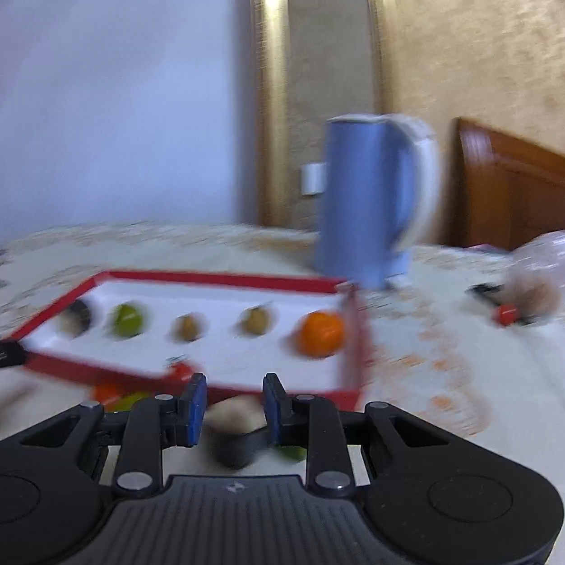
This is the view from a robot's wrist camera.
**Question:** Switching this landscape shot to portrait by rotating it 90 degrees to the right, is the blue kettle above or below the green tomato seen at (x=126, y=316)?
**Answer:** below

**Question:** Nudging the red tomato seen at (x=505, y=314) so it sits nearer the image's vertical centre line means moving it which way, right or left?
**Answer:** left

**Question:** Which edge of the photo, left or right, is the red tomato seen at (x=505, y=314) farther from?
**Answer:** left

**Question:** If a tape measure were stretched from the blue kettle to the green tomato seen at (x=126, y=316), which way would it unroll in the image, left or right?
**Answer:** left

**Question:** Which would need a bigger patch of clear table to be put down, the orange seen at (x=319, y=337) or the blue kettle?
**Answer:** the blue kettle

